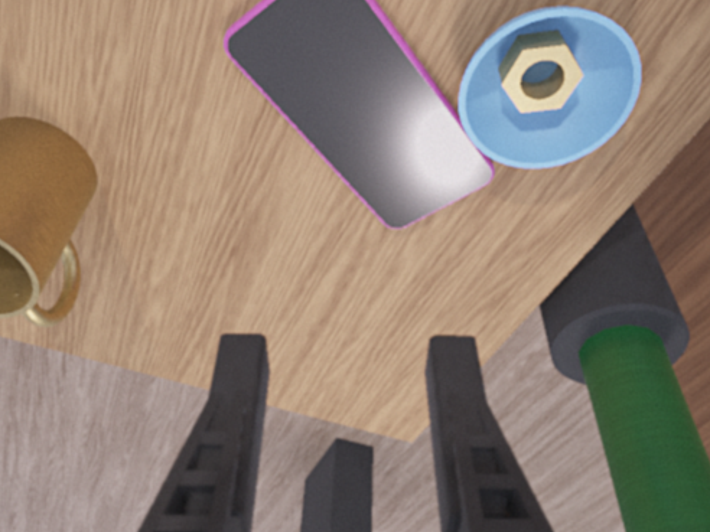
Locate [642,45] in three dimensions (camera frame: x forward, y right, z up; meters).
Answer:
(0.311, 0.139, 0.107)

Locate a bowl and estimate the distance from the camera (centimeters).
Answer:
(579, 113), 32.5 centimeters

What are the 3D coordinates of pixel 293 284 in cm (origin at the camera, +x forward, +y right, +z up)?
(43.6, -4.2, -1.3)

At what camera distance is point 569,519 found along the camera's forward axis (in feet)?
7.975

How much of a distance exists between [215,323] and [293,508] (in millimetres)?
2187

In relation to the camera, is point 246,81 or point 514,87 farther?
point 246,81

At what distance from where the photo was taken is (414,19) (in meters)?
0.305

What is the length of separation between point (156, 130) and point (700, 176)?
729 mm

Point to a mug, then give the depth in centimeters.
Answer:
[10,205], 30.6 centimeters

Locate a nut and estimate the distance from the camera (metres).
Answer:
[549,87], 0.312 metres

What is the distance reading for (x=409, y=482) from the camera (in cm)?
228.1

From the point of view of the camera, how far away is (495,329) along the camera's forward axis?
18.11 inches

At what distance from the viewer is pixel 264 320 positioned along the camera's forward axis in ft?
1.519

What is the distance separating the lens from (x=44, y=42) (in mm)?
319

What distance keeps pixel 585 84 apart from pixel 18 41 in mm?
286

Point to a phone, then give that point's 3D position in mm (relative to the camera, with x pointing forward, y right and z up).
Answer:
(357, 92), at (324, 1, 88)

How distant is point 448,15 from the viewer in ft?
0.995

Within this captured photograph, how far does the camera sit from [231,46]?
0.309m

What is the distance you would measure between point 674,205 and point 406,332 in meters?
0.564
